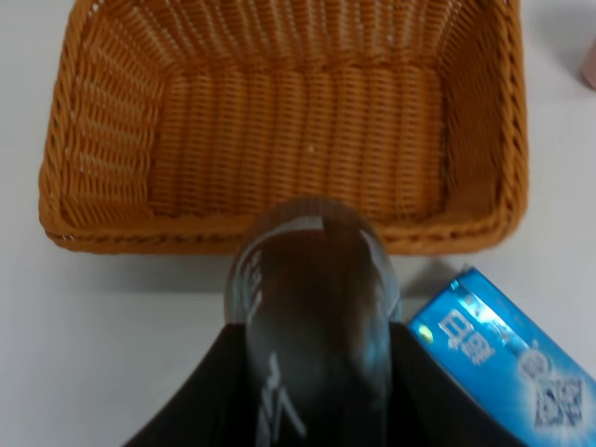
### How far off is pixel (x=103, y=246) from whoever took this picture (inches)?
13.4

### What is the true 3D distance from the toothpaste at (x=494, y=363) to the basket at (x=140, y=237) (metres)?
0.215

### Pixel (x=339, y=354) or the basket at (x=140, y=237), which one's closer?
pixel (x=339, y=354)

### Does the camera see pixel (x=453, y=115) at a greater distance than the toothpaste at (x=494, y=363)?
Yes.

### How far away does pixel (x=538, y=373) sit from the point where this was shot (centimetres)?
31.5

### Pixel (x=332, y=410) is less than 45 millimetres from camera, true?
No.

